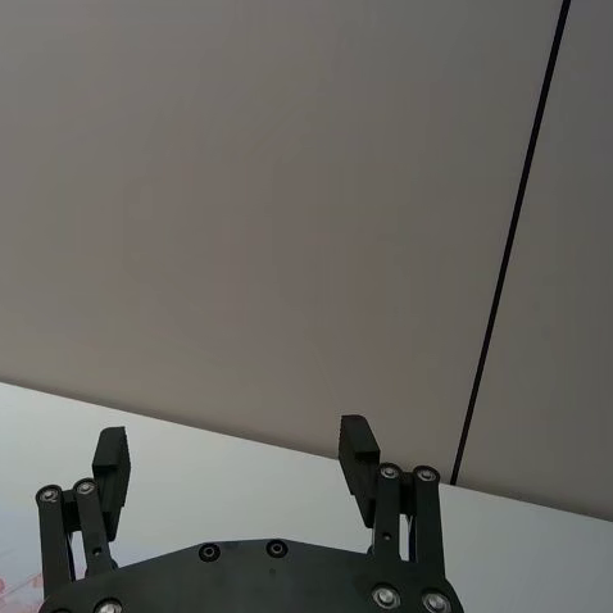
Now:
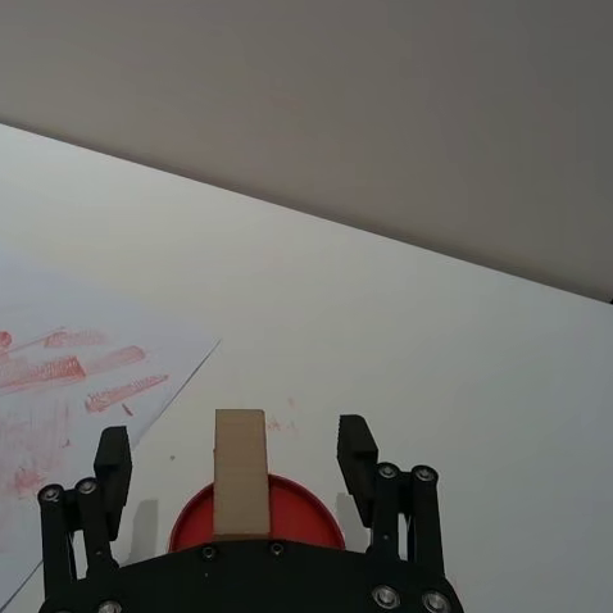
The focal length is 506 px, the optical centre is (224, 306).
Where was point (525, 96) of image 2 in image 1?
[360, 350]
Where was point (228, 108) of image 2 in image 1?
[159, 361]
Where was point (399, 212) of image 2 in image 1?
[295, 429]
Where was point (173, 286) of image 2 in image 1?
[131, 516]
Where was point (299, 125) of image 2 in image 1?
[213, 371]
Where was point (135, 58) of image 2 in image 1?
[84, 327]
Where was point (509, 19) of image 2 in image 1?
[340, 307]
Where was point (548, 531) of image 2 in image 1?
out of view
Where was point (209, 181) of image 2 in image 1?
[147, 414]
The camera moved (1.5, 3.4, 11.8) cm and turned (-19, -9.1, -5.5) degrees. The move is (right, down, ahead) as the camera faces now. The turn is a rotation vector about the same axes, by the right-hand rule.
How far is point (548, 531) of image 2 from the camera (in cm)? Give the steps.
In image 1: out of view, so can't triangulate
Depth ~ 20.3 cm
